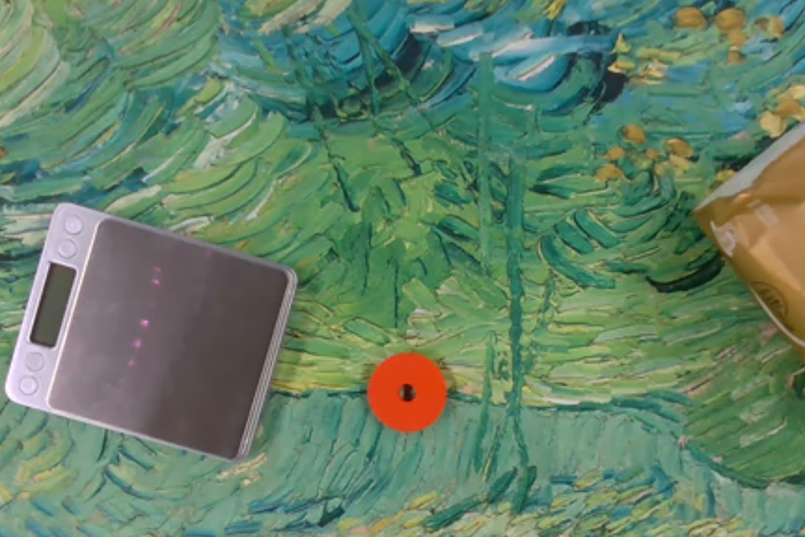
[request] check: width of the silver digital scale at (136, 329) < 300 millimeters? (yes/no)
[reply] Yes.
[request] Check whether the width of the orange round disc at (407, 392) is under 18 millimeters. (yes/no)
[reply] No.
